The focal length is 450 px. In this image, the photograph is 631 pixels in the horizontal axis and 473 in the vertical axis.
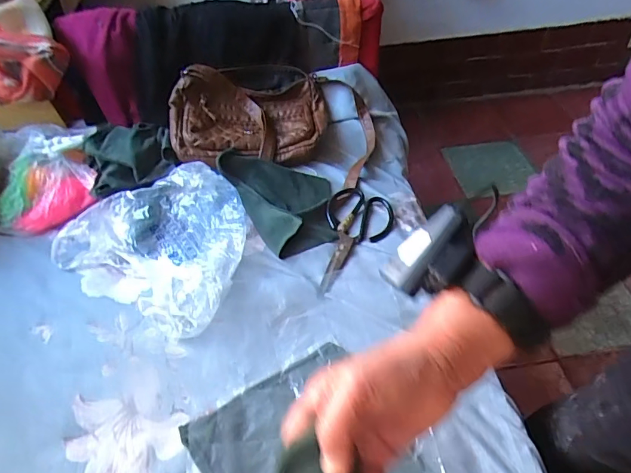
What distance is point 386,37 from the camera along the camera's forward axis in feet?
5.42

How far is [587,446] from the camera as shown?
1.751 feet

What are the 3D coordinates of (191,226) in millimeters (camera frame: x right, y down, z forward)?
(-207, -17, 746)

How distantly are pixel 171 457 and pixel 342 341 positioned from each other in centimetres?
26.0

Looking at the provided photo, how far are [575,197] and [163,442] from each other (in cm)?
52.2

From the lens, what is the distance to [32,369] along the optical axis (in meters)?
0.62

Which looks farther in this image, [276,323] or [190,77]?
[190,77]

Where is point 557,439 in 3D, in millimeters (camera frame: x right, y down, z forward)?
(318, 266, 586)

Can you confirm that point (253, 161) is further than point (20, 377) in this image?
Yes

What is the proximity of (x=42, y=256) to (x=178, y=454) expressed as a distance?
1.399 ft

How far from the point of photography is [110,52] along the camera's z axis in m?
0.82

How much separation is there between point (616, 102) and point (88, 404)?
0.65 meters

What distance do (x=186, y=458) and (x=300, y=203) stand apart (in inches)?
17.04

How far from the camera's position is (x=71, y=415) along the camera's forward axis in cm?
57.8

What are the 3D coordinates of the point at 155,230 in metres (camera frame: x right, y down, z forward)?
(-0.266, -0.010, 0.743)

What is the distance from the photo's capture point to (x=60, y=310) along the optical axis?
0.68 meters

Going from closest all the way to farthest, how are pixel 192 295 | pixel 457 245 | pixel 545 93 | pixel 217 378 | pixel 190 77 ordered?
pixel 457 245 < pixel 217 378 < pixel 192 295 < pixel 190 77 < pixel 545 93

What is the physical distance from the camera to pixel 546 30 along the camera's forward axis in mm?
1769

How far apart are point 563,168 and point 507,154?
4.805 feet

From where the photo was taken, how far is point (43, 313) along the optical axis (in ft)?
2.24

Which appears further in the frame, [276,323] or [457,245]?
[276,323]

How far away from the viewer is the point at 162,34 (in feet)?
2.99

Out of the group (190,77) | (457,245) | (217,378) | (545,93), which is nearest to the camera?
(457,245)
